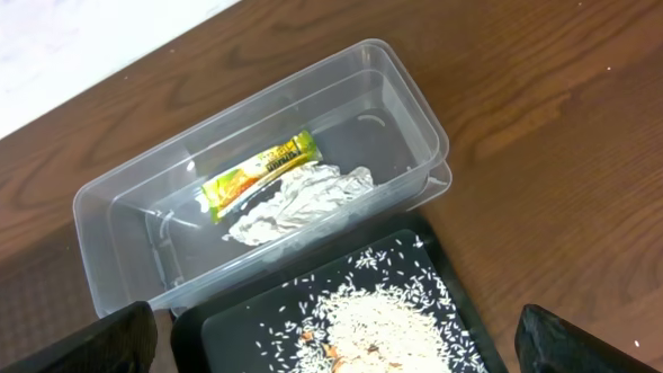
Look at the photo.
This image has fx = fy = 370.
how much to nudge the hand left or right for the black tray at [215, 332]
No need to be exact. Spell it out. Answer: Left twelve centimetres
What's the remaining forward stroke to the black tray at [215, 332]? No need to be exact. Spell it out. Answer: Twenty-one centimetres
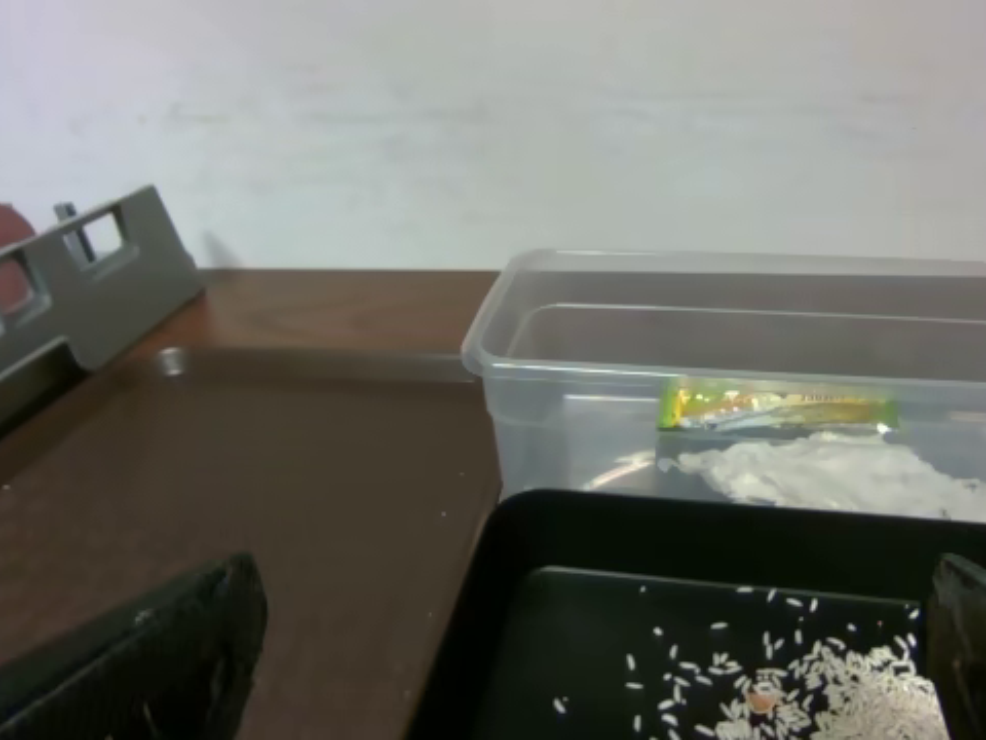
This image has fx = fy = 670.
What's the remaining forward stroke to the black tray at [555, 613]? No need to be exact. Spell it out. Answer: Fifteen centimetres
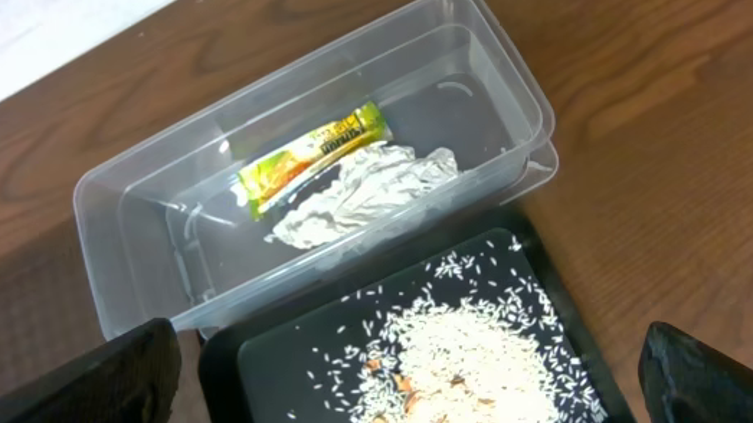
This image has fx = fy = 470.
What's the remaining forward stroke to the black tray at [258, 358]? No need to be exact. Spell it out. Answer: Twenty-one centimetres
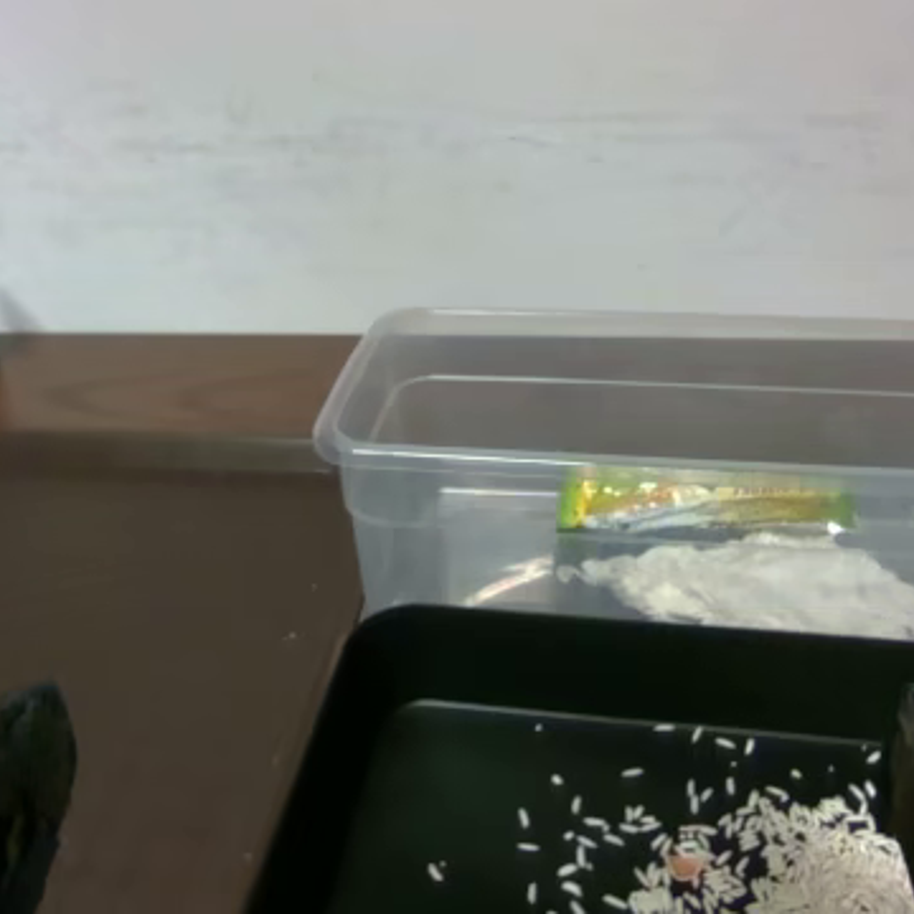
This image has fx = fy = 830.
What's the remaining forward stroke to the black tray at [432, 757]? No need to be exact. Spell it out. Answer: Fifteen centimetres
